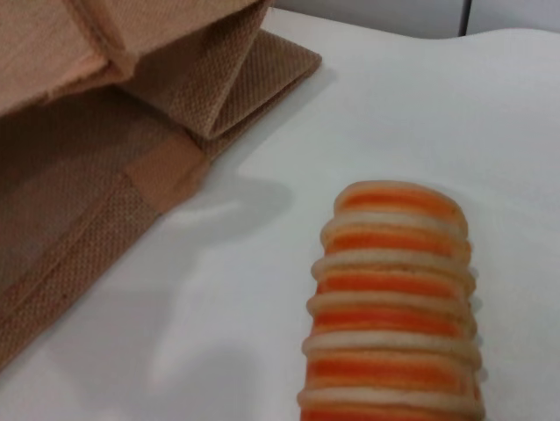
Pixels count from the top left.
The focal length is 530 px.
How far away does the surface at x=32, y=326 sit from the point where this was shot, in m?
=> 0.244 meters
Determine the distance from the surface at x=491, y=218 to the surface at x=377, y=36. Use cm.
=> 13.1 centimeters
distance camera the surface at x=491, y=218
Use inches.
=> 9.3 inches
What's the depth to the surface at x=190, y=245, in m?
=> 0.256 meters
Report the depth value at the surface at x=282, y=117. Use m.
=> 0.288 meters
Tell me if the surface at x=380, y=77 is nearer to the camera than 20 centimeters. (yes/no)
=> no
